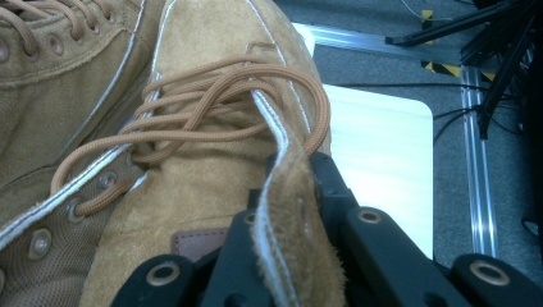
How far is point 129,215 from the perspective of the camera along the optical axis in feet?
0.399

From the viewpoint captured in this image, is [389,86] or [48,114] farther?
[389,86]

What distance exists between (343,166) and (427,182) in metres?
0.127

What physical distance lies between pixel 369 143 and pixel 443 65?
1099 millimetres

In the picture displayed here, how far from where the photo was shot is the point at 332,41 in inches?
48.75

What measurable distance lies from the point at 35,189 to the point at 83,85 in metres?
0.063

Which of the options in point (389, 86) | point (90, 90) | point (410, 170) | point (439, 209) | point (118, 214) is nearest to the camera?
point (118, 214)

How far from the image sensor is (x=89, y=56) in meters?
0.157

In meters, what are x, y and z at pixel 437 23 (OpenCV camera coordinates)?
(0.783, -0.612, 1.300)

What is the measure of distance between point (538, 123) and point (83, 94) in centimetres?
145.9

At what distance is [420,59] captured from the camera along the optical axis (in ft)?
4.077

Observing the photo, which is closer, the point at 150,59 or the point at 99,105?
the point at 99,105

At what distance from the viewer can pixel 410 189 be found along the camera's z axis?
0.407 meters

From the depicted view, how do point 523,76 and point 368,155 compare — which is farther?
point 523,76

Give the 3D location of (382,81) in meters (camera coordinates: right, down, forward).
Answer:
(0.479, -0.312, 1.196)

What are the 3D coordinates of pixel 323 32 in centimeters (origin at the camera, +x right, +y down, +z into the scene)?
(23.5, -54.4, 124.8)

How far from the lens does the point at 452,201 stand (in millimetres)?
1085

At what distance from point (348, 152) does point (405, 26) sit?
3.832ft

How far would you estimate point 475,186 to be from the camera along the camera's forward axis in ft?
3.618

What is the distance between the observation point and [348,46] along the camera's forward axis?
4.058 ft

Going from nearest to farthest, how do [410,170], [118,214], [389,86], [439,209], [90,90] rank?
[118,214], [90,90], [410,170], [439,209], [389,86]

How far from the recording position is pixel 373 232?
66 millimetres

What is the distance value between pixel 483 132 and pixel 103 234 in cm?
141.5
